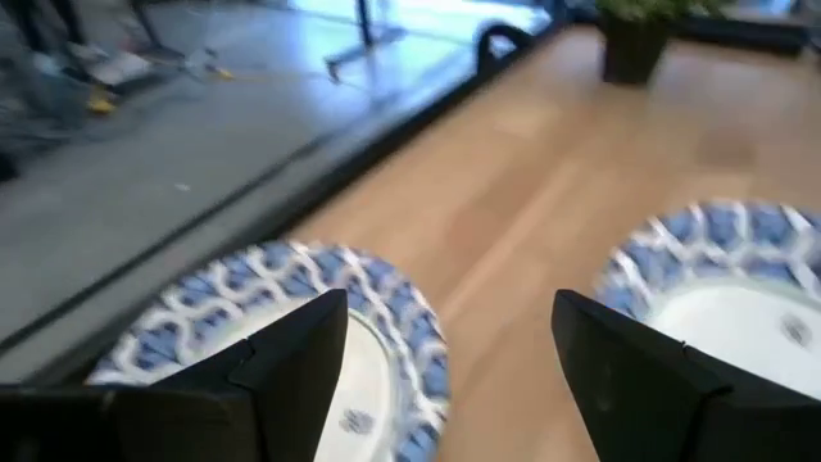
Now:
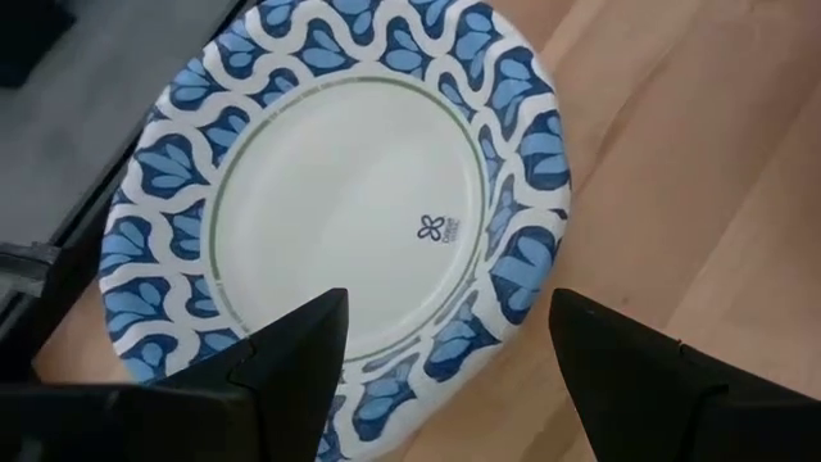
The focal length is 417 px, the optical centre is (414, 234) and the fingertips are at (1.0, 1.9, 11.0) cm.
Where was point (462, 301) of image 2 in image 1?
out of view
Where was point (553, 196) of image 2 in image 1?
[438, 404]
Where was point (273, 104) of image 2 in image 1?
[252, 313]
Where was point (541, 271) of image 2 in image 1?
[427, 453]
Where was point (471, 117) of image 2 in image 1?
[394, 347]
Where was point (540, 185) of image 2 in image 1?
[432, 397]
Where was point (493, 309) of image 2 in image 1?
out of view
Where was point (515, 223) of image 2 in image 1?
[414, 420]
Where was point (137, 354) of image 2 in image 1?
out of view
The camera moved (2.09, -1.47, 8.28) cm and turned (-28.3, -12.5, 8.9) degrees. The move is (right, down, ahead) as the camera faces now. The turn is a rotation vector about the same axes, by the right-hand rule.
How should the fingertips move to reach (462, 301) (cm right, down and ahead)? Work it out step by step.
In image 1: out of view, so can't triangulate
Estimated depth ≈ 12.6 cm
Right of the camera = (x - centre x) * depth / focal length = (462 - 414) * 12.6 / 417 = 1.5 cm
Down from the camera = (y - centre y) * depth / focal length = (301 - 234) * 12.6 / 417 = 2.0 cm
From the fingertips = (right, down, depth) - fingertips = (1.5, 2.0, 12.6) - (1.0, 1.9, 11.0) = (0.5, 0.1, 1.6) cm
Between the fingers? no
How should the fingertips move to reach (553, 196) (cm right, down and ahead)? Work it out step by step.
In image 1: (438, 404)
Lens distortion: small, but the point shifts too little to triangulate reliably
Estimated depth ≈ 11.7 cm
Right of the camera = (x - centre x) * depth / focal length = (553 - 414) * 11.7 / 417 = 3.9 cm
Down from the camera = (y - centre y) * depth / focal length = (196 - 234) * 11.7 / 417 = -1.1 cm
From the fingertips = (right, down, depth) - fingertips = (3.9, -1.1, 11.7) - (1.0, 1.9, 11.0) = (2.9, -3.0, 0.7) cm
Between the fingers? no
